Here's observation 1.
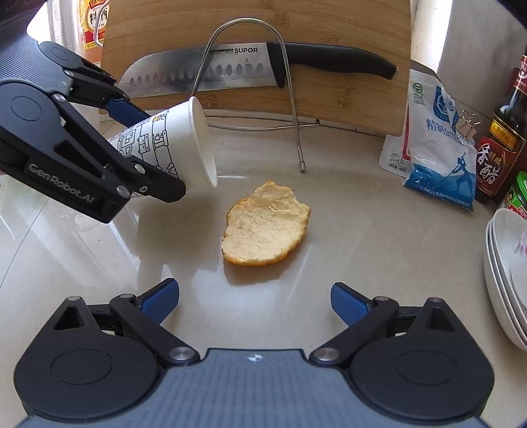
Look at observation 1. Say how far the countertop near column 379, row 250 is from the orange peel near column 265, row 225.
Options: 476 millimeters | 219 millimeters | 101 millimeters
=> 101 millimeters
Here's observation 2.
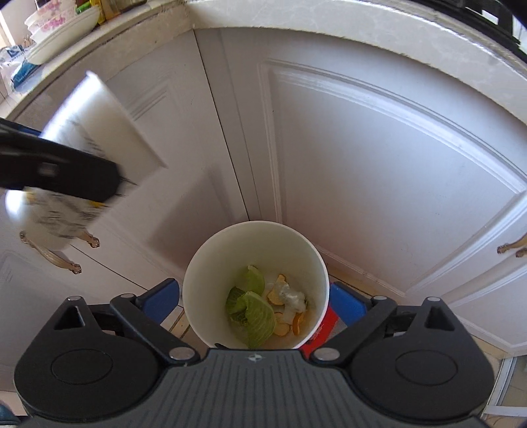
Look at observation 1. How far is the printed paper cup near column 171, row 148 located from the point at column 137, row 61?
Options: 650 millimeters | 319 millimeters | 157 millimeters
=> 157 millimeters
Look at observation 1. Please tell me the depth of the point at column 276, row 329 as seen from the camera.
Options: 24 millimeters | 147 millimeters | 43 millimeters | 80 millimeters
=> 147 millimeters
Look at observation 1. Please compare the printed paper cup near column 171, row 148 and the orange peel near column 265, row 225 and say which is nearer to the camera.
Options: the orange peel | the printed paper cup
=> the printed paper cup
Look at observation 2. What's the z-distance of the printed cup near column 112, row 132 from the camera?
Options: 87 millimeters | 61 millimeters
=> 87 millimeters
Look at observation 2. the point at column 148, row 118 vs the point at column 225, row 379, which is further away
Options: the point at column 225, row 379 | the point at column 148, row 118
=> the point at column 148, row 118
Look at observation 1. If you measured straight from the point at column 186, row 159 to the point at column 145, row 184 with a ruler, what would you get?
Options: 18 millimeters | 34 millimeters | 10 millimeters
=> 34 millimeters
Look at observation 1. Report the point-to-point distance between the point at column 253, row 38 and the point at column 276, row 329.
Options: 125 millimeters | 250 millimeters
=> 250 millimeters
